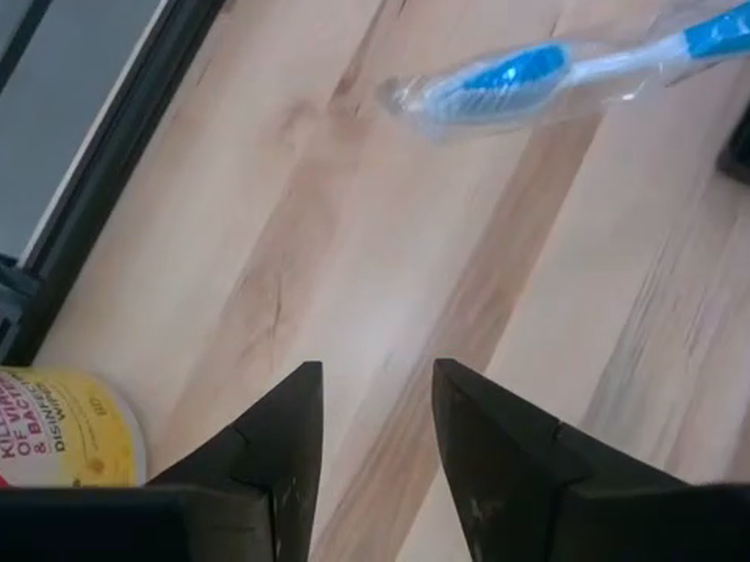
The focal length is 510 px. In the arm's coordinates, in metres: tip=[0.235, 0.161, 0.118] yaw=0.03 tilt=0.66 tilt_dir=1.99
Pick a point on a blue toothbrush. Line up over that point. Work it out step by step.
Blue toothbrush: pixel (500, 91)
Spot straight below the gripper: (442, 397)
Offset right in the image ≈ 0.030 m
Offset up in the image ≈ 0.055 m
Image right, in the arm's axes = (cos(yaw), sin(yaw)) = (cos(0.03), sin(0.03)) = (1.000, 0.030)
Image up, in the arm's axes = (-sin(yaw), cos(yaw)) = (-0.030, 1.000)
Move = offset right · image right + offset up · image up = 0.030 · (1.000, 0.030) + 0.055 · (-0.030, 1.000) = (0.028, 0.056) m
Target = tip + move = (0.235, 0.161) + (0.028, 0.056) = (0.263, 0.217) m
Length of the move = √(0.028² + 0.056²) = 0.063 m
Lined up already (within 0.02 m)? 0.063 ≥ 0.02, so no
